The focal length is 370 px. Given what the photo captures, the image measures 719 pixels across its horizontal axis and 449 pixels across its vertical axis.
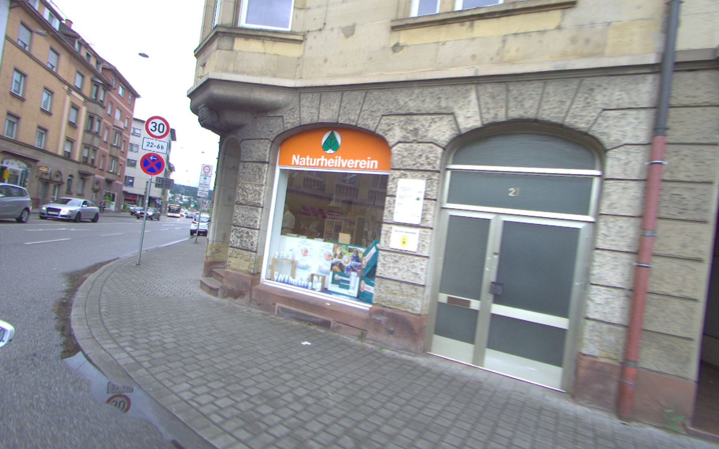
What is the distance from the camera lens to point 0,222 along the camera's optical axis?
1608 centimetres

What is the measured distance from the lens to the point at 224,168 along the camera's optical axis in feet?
26.0

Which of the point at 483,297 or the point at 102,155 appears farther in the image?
the point at 102,155

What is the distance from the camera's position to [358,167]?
5932mm

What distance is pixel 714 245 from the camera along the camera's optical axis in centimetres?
375

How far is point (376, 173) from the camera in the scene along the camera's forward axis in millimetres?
5814

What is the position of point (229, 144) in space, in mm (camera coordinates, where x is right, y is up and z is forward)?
(-2721, 1796, 7641)

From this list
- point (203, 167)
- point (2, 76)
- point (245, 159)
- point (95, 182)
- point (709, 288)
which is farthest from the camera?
point (95, 182)

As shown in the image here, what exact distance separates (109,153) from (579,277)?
54907 millimetres

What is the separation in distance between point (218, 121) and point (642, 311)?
7.04 m

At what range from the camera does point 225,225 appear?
8046 millimetres

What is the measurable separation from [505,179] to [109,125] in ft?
175

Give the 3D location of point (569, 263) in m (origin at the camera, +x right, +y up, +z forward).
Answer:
(2.56, -0.35, 4.56)

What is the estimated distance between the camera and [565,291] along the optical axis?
457 cm

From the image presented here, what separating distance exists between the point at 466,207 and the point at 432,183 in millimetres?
571

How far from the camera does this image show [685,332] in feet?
12.3

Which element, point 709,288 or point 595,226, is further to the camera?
point 595,226

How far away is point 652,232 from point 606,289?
73cm

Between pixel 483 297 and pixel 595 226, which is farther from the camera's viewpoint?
pixel 483 297

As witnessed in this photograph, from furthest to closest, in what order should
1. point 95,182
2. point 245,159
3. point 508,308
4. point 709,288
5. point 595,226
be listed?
point 95,182
point 245,159
point 508,308
point 595,226
point 709,288

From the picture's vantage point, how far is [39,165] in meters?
31.9

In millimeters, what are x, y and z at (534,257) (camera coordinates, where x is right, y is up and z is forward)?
(2219, -290, 4740)

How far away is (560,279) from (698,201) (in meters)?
1.53
